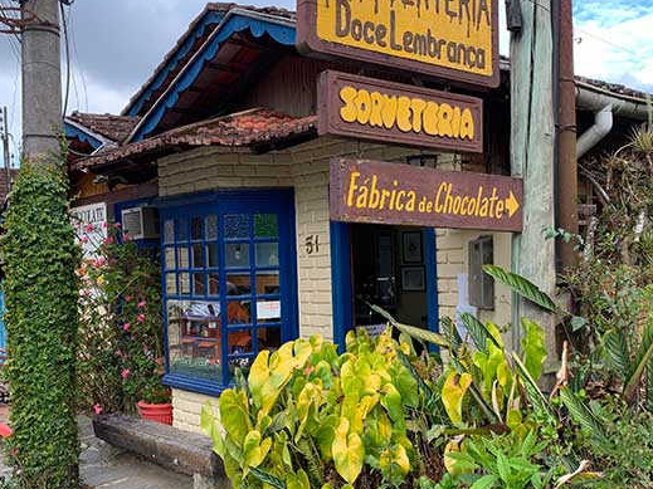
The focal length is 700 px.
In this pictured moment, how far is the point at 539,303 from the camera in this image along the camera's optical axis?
11.4ft

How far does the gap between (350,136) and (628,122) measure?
3597 millimetres

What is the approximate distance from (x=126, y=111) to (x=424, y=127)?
5.55 m

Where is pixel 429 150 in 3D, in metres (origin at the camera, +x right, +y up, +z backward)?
(0.51, 0.46, -3.40)

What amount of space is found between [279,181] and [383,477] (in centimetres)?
372

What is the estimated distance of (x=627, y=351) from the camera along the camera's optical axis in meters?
3.15

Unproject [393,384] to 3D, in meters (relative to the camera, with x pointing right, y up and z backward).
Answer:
(0.31, -0.65, -3.28)

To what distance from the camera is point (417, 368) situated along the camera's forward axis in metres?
3.45

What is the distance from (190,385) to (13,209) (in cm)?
230

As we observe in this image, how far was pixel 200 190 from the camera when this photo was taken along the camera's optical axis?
6.58m

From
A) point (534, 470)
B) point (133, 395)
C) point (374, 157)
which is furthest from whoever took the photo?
point (133, 395)

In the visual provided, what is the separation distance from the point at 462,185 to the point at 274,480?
5.35 ft

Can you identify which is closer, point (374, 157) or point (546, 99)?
point (546, 99)

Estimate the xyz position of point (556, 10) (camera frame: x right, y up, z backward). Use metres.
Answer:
(1.19, 1.21, -3.55)

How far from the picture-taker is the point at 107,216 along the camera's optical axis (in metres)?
8.77

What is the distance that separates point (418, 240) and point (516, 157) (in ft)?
16.2

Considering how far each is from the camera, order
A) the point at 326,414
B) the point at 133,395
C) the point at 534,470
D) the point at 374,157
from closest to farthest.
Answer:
the point at 534,470, the point at 326,414, the point at 374,157, the point at 133,395

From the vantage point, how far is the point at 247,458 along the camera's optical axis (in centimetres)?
332

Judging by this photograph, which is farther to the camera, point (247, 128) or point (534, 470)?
point (247, 128)

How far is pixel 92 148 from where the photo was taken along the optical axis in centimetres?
971

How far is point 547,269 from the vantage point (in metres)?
3.55

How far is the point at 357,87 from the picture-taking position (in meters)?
3.07

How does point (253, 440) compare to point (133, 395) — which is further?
point (133, 395)
